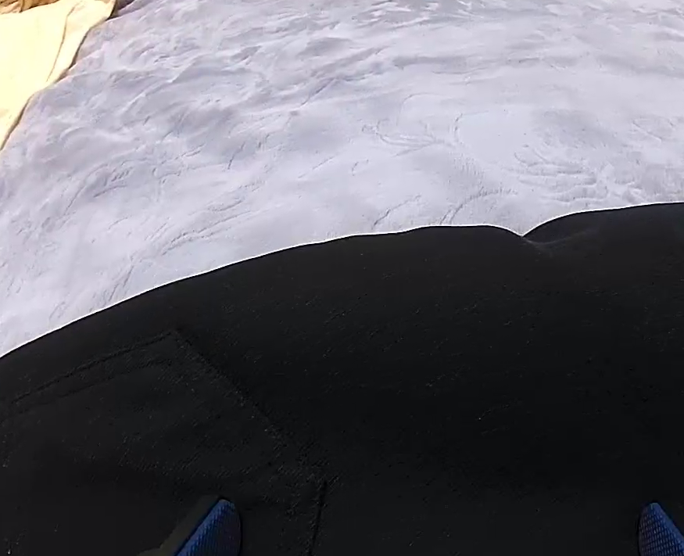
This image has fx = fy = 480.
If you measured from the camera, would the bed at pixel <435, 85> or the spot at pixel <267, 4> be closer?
The bed at pixel <435, 85>

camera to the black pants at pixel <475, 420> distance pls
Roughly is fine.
4 in

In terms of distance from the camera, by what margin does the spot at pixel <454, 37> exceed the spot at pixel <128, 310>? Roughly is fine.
5 in

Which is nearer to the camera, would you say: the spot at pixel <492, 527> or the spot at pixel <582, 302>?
The spot at pixel <492, 527>

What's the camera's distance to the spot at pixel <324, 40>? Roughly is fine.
12 in

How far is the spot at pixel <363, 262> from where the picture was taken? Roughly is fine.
5 in

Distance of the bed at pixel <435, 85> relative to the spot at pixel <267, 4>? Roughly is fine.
9 in

